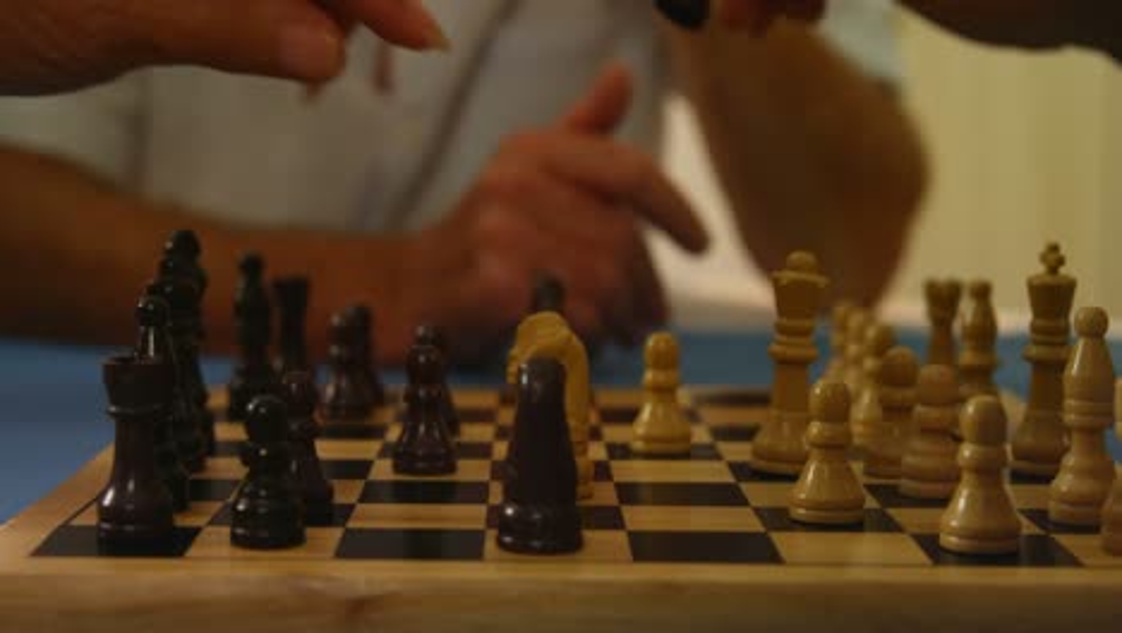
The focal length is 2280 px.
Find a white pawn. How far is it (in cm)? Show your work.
Pixel: (981, 485)
Endpoints: (979, 552), (984, 396)
Apparent span = sqrt((984 - 979)**2 + (552 - 396)**2) = 156 px
Real span ~ 4.5 cm
Distance from the camera = focal length * real span / apparent span = 2280 * 4.5 / 156 = 65.8 cm
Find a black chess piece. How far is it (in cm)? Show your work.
Pixel: (178, 401)
Endpoints: (152, 296), (181, 511)
Apparent span = sqrt((181 - 152)**2 + (511 - 296)**2) = 217 px
Real span ~ 6.6 cm
Distance from the camera = focal length * real span / apparent span = 2280 * 6.6 / 217 = 69.3 cm
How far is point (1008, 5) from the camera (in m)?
0.723
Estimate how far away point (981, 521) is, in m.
0.647
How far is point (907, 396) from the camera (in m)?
0.757
